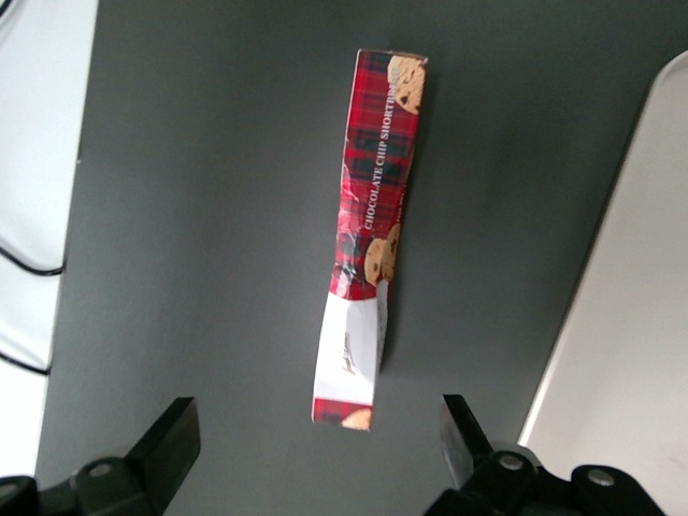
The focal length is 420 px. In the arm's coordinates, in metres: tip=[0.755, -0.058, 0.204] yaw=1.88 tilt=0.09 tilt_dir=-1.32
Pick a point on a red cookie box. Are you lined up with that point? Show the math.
Red cookie box: pixel (371, 231)
Where the gripper would land: (339, 324)
Gap right in the picture ≈ 0.019 m
Gap up in the picture ≈ 0.057 m
Picture right, in the arm's axes = (cos(yaw), sin(yaw)) = (cos(1.88), sin(1.88)) = (-0.304, 0.953)
Picture up, in the arm's axes = (-sin(yaw), cos(yaw)) = (-0.953, -0.304)
Move = gap right * picture right + gap up * picture up = 0.019 * (-0.304, 0.953) + 0.057 * (-0.953, -0.304) = (-0.060, 0.001) m
Target = tip + move = (0.755, -0.058) + (-0.060, 0.001) = (0.695, -0.057) m
Distance to move = sqrt((-0.060)^2 + 0.001^2) = 0.060 m
Lined up (within 0.02 m)? 0.060 >= 0.02, so no
